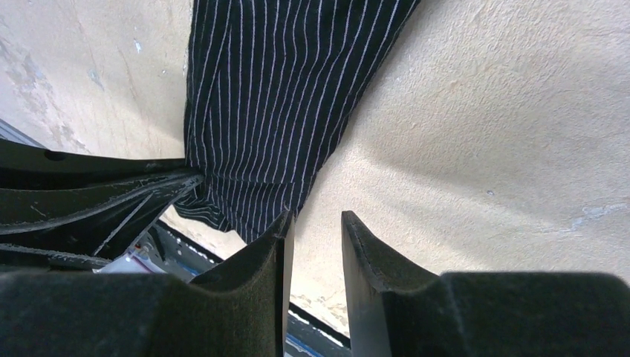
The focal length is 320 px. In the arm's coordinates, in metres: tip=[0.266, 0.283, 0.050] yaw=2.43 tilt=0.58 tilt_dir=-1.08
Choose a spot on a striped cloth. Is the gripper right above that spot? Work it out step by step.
Striped cloth: at (287, 55)
Spot straight below the gripper: (355, 172)
Gap right in the image ≈ -0.034 m
Gap up in the image ≈ 0.059 m
Image right, in the arm's axes = (cos(yaw), sin(yaw)) = (cos(2.43), sin(2.43)) = (-0.757, 0.653)
Image up, in the arm's axes = (-sin(yaw), cos(yaw)) = (-0.653, -0.757)
Move = gap right × image right + gap up × image up = -0.034 × (-0.757, 0.653) + 0.059 × (-0.653, -0.757) = (-0.013, -0.067) m
New position = tip + move = (0.266, 0.283) + (-0.013, -0.067) = (0.253, 0.216) m
Distance to move = √((-0.013)² + (-0.067)²) = 0.068 m
Lined up (within 0.02 m)? 0.068 ≥ 0.02, so no
